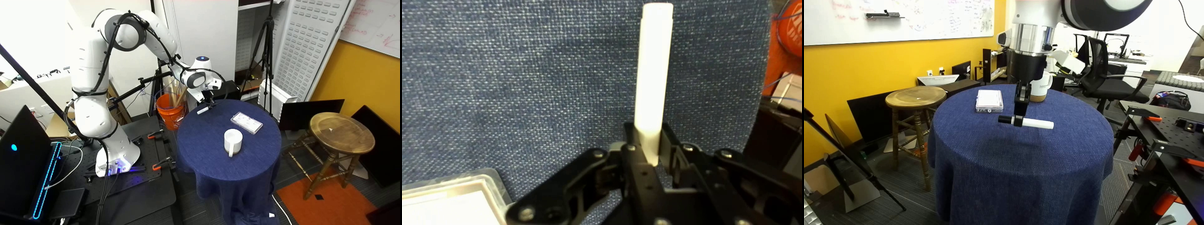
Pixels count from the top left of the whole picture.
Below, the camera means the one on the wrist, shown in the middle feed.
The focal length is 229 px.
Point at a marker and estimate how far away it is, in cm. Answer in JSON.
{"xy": [654, 68], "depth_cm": 14.1}
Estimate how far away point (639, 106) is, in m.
0.15
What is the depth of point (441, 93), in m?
0.20
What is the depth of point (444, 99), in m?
0.20
